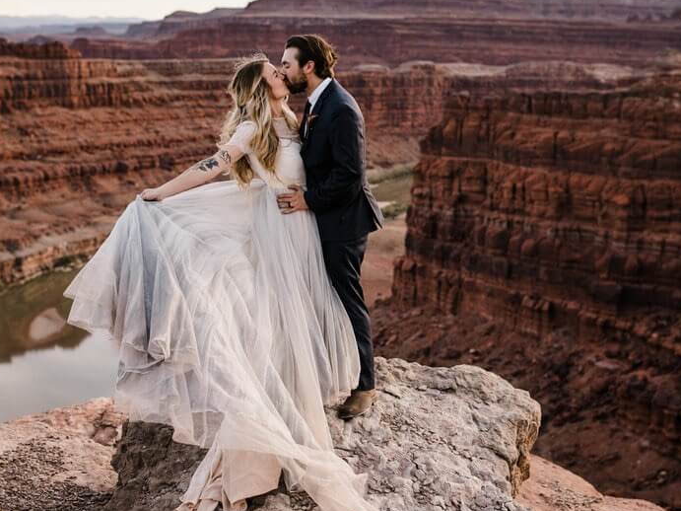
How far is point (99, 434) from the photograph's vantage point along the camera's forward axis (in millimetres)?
8837

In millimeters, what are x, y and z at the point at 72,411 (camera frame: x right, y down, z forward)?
(-2991, 1745, 9403)

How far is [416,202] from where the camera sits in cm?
2095

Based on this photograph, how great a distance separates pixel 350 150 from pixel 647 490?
33.5 ft

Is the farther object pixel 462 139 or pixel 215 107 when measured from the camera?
pixel 215 107

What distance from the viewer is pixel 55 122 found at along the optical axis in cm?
4101

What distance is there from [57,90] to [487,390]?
3962cm

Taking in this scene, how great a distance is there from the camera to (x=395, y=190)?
49367 millimetres

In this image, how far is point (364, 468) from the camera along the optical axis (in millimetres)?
5463

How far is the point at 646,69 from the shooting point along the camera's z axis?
210 ft

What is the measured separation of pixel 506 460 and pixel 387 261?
77.2 feet

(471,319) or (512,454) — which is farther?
(471,319)

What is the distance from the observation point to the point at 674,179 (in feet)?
53.5

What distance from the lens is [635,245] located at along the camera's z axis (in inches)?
652

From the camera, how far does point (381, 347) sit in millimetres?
19667

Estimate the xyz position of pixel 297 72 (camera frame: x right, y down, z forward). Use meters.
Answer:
(-0.27, -1.12, 5.24)

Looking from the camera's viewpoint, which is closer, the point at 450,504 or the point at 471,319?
the point at 450,504

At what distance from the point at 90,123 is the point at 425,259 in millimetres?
27084

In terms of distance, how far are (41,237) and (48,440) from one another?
26.8 m

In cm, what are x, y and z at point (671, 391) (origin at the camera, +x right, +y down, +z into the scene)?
(539, 221, 1433)

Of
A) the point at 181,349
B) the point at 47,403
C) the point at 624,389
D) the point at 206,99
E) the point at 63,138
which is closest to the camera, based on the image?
the point at 181,349

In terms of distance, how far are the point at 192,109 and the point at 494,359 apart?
34.9 m

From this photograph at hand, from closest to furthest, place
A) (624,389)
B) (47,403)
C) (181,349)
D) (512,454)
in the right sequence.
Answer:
(181,349) → (512,454) → (624,389) → (47,403)
